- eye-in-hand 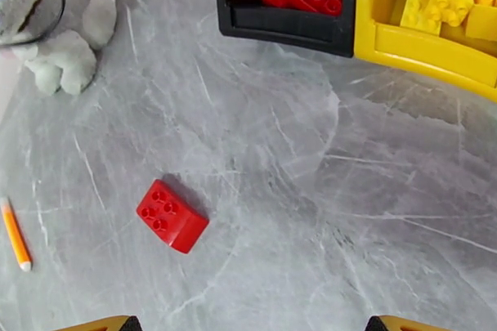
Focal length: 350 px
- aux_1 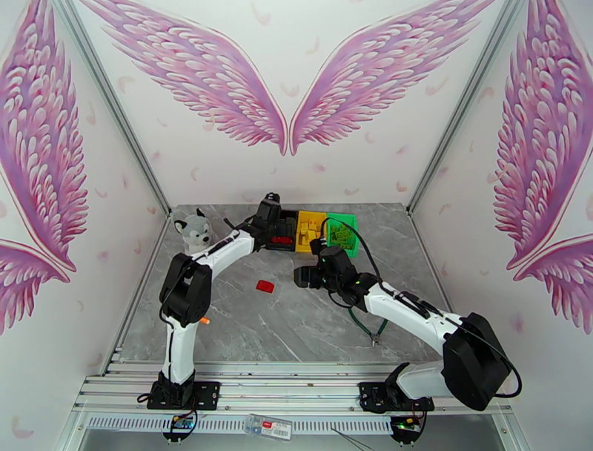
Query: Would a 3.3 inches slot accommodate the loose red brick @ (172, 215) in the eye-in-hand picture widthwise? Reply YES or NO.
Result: YES
